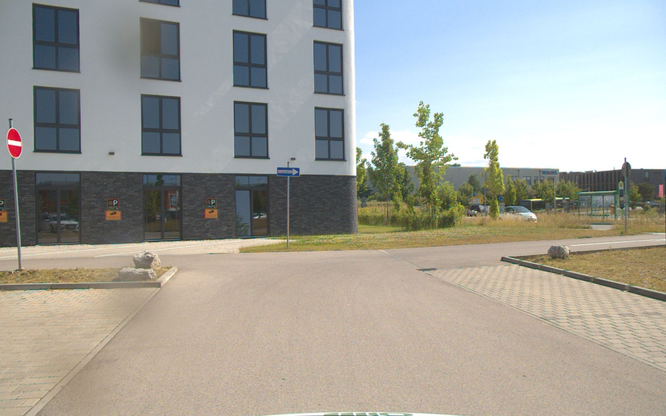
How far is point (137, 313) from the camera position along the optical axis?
8.23 m

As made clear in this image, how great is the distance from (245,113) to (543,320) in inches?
831

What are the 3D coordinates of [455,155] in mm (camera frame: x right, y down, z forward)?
(6618, -2678, 31751)

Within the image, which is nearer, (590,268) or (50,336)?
(50,336)

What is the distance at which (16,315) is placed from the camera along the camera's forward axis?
8.00 m

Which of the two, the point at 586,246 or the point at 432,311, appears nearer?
the point at 432,311

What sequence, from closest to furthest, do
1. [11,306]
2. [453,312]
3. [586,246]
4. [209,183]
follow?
[453,312] < [11,306] < [586,246] < [209,183]

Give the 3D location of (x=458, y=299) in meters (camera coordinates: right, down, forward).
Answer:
(2.05, 1.54, 9.56)

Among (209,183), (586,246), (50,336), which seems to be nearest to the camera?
(50,336)

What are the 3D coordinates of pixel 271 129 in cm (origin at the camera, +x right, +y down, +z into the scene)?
(-323, -342, 2689)

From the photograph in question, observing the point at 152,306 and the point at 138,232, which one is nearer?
the point at 152,306

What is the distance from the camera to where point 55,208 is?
2271cm

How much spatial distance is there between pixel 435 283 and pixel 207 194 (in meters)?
16.1

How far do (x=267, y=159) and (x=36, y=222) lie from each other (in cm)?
1007

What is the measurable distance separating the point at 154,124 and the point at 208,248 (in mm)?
7058

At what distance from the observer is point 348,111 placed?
28709 mm

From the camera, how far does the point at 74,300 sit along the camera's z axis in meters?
9.33

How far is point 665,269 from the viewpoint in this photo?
13.1 metres

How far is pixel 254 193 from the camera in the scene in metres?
26.7

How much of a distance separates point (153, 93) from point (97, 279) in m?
15.0

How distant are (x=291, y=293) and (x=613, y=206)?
152 feet

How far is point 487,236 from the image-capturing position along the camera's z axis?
2280 centimetres

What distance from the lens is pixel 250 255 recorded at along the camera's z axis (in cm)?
1776
